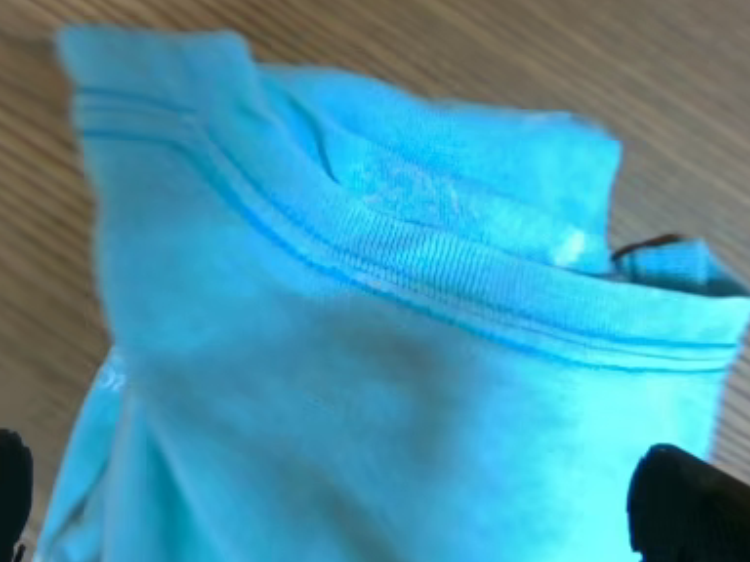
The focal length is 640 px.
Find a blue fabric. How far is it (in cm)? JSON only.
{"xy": [397, 379], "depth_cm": 18.3}
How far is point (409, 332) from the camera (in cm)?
18.5
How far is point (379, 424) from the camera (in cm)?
18.1
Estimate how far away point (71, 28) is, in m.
0.204
